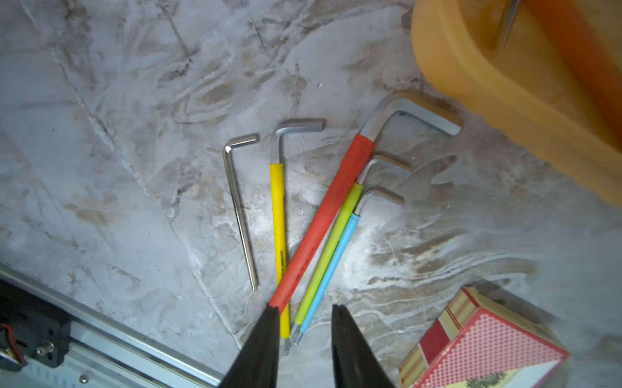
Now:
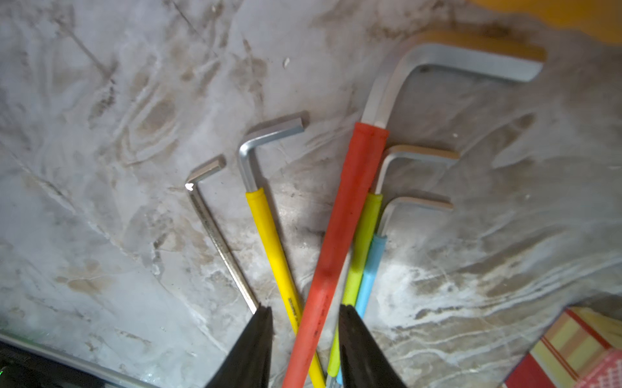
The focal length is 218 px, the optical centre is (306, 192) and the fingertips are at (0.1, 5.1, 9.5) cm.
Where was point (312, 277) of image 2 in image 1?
[301, 240]
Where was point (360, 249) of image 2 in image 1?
[340, 221]
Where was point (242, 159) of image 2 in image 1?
[275, 139]
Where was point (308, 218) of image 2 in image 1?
[308, 193]
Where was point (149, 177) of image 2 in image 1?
[194, 135]
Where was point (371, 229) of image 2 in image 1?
[351, 209]
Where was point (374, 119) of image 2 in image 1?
[368, 134]
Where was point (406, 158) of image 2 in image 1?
[382, 164]
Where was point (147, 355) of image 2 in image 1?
[131, 293]
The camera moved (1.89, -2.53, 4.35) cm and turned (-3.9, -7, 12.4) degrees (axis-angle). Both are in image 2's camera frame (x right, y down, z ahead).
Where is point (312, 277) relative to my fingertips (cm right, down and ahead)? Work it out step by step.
In image 1: (301, 240)
Lens distortion: small
Without the rotation = (301, 240) rotated by (3.9, 7, -12.4) degrees = (336, 222)
Parallax in y = 222 - 277 = -55 px
Pixels from centre = 222 - 192 = 30 px
Depth = (focal length * move down - pixels from centre * move ahead) / parallax = (218 * (-2.53) - 30 * 4.35) / (-55) = (-551.54 - 130.5) / (-55) = -682.04 / (-55) = 12.4 cm
Right of the camera: about 0.3 cm
Down from the camera: about 4.5 cm
Offset = (right, down, depth) - fingertips = (0.3, 4.5, 12.4) - (0.1, 5.1, 9.5) = (0.2, -0.6, 2.9) cm
If I closed now, would that point be between the fingertips? no
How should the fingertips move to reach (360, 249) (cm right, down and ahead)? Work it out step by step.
In image 1: (340, 221)
Lens distortion: small
Without the rotation = (340, 221) rotated by (3.9, 7, -12.4) degrees = (371, 196)
Parallax in y = 196 - 249 = -53 px
Pixels from centre = 196 - 192 = 4 px
Depth = (focal length * move down - pixels from centre * move ahead) / parallax = (218 * (-2.53) - 4 * 4.35) / (-53) = (-551.54 - 17.4) / (-53) = -568.94 / (-53) = 10.7 cm
Right of the camera: about 2.6 cm
Down from the camera: about 2.6 cm
Offset = (right, down, depth) - fingertips = (2.6, 2.6, 10.7) - (0.1, 5.1, 9.5) = (2.5, -2.5, 1.2) cm
If I closed now, would that point be between the fingertips? no
